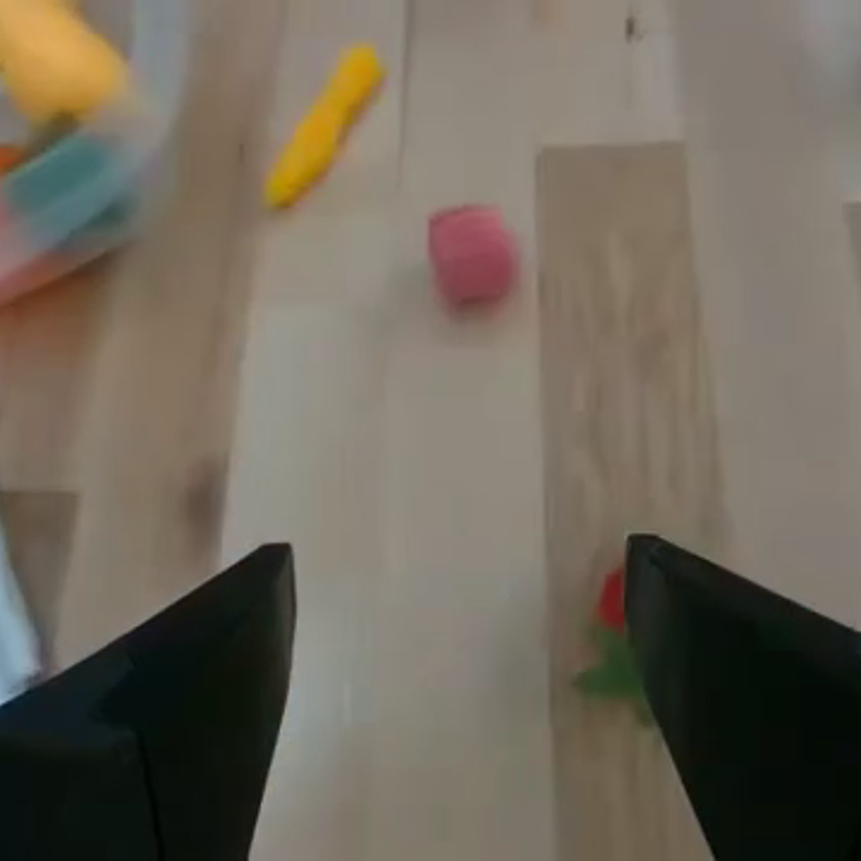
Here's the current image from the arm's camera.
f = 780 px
The banana at (58, 70) lies to the gripper's left.
Looking through the wrist camera, the vertical separation between the gripper's forward line and the banana at (58, 70) is 8 centimetres up.
To be level with the banana at (58, 70), the gripper must still advance 17 centimetres.
